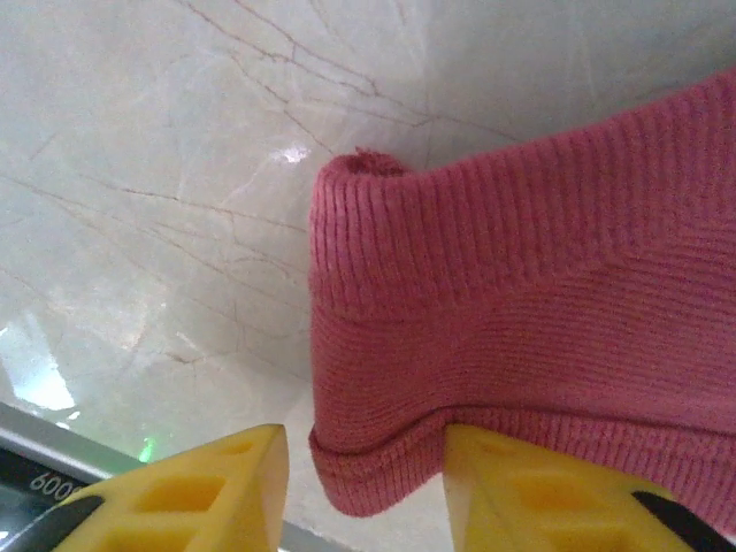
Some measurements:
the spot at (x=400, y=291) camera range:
2.6 in
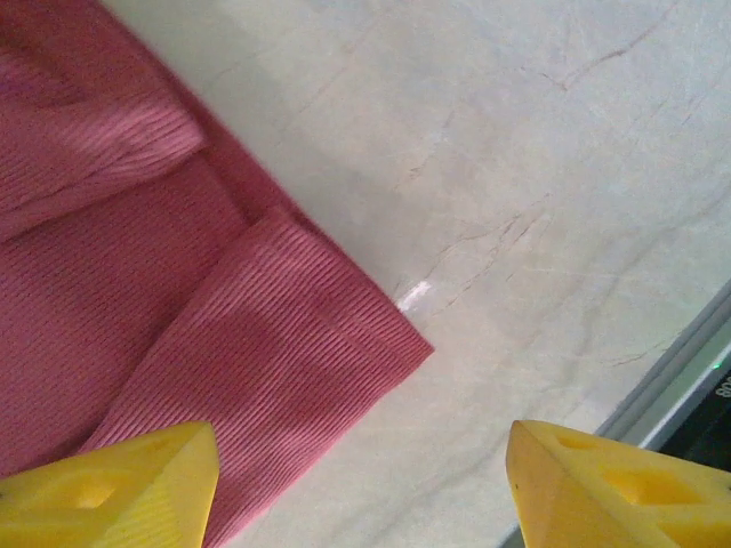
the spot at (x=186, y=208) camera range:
5.2 in
